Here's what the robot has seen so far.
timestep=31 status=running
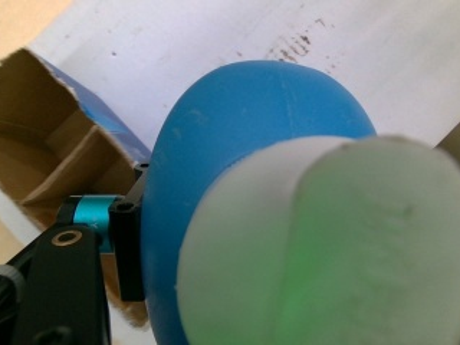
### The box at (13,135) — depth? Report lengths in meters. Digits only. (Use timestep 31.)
0.352

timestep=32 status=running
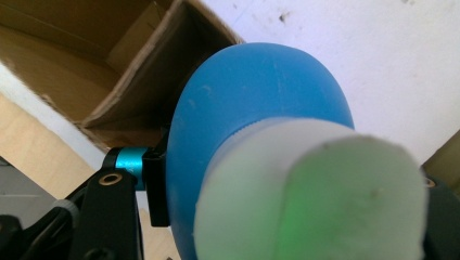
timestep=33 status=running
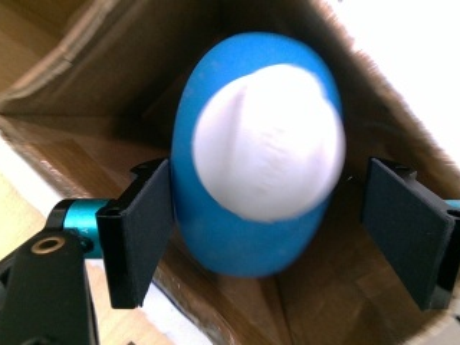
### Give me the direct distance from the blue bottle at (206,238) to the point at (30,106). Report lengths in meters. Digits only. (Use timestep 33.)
0.072

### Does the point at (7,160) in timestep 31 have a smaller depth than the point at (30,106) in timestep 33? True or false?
False.

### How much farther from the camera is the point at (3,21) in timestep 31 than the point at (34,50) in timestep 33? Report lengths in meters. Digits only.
0.269

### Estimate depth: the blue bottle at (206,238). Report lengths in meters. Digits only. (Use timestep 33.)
0.107

